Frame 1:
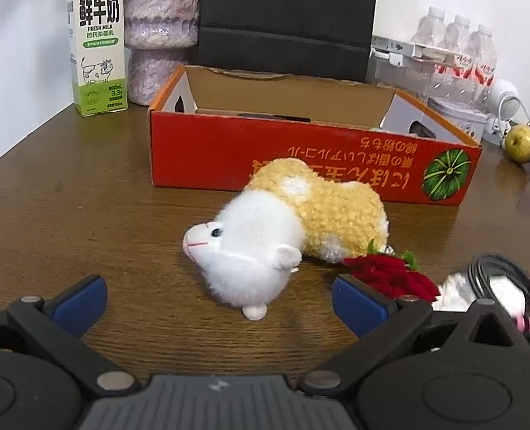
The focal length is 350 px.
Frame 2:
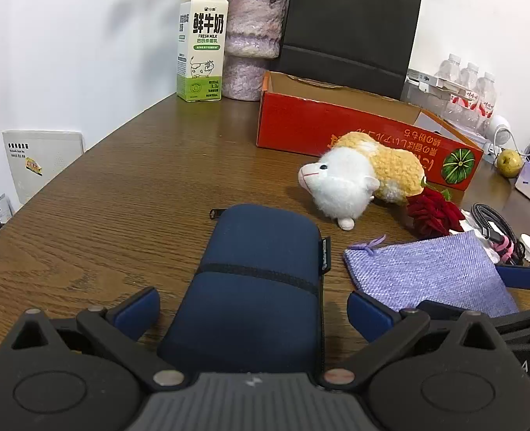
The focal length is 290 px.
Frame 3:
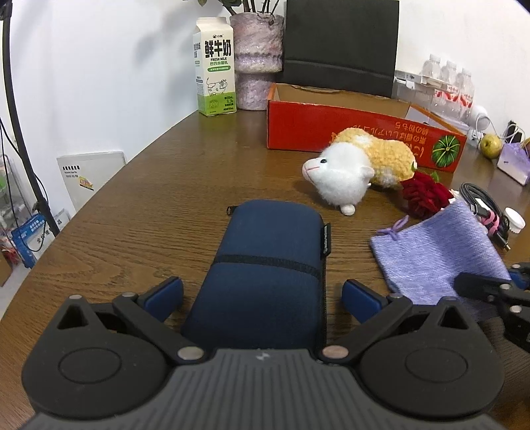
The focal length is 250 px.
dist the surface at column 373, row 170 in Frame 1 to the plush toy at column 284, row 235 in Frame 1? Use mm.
157
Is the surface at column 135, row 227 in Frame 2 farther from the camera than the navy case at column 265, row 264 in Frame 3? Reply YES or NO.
YES
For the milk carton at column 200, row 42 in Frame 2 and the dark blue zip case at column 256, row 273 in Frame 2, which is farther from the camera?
milk carton
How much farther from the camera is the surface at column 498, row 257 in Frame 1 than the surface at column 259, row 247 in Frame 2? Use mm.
95
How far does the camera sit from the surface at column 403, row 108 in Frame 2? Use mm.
513
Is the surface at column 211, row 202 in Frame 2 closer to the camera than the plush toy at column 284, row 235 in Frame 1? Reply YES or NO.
NO
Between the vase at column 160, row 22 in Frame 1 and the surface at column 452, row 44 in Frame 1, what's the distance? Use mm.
529
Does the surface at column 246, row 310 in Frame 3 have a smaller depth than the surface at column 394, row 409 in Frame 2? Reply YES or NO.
NO
